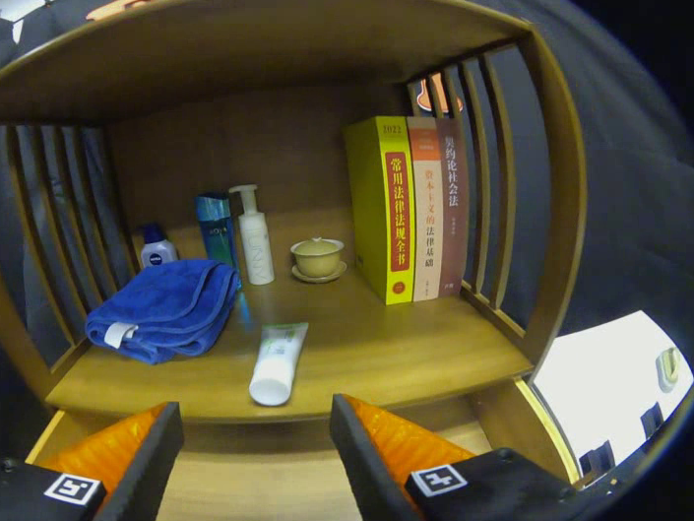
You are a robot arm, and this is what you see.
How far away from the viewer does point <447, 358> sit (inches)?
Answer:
11.8in
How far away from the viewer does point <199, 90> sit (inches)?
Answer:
14.3in
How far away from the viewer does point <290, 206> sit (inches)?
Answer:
20.4in
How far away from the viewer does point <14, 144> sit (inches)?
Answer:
7.5in
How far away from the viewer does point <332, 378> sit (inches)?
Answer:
10.9in
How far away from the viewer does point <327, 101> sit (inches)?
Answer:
18.3in
